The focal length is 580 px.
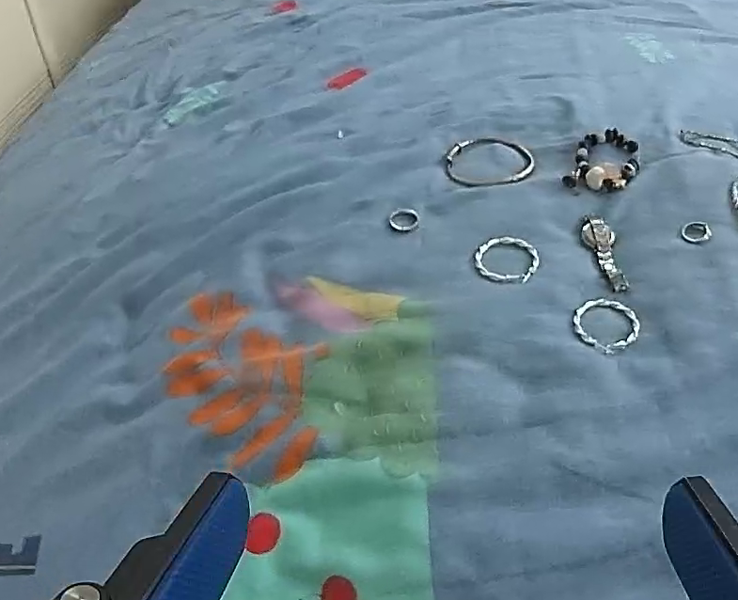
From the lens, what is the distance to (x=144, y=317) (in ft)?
1.256

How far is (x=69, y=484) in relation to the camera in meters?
0.301

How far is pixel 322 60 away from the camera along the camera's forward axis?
2.071 ft

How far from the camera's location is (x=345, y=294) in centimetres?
35.9

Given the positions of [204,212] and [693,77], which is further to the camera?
[693,77]

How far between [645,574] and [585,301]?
0.551ft

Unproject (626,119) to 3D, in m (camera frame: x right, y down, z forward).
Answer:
(0.220, -0.160, 0.450)

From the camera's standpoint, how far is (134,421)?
1.067 ft

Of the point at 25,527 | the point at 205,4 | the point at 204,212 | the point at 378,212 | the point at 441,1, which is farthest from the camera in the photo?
the point at 205,4

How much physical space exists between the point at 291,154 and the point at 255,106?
0.418 feet

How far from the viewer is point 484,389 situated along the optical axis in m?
0.296

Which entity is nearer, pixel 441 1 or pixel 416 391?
pixel 416 391

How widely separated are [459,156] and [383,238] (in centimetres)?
10.9

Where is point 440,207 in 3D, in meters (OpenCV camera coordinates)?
(0.050, -0.065, 0.403)

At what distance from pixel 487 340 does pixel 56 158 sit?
570mm

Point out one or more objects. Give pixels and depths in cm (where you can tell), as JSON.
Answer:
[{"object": "silver bangle", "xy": [488, 162]}, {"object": "watch", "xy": [604, 251], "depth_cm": 35.3}, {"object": "beaded bracelet", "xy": [601, 162]}]

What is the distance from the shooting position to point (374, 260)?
0.375 m

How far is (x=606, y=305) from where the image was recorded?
322 millimetres
